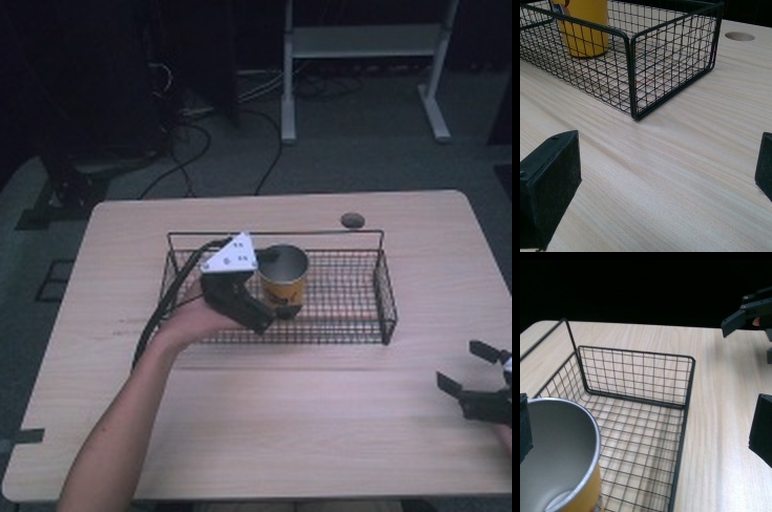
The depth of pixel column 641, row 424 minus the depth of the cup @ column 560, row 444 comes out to 4.3 inches.
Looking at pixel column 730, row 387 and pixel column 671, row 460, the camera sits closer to pixel column 671, row 460.
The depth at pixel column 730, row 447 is 10.4 inches.
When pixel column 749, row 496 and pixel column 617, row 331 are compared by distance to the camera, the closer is pixel column 749, row 496.
